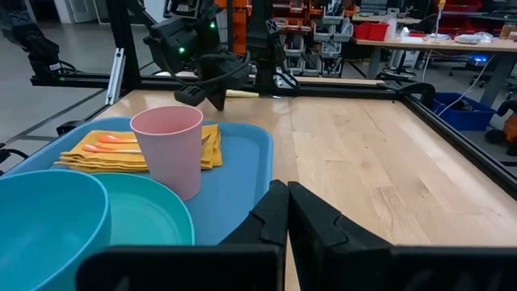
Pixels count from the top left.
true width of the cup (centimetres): 6.9
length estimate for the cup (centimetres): 10.2
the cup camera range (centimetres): 35.4
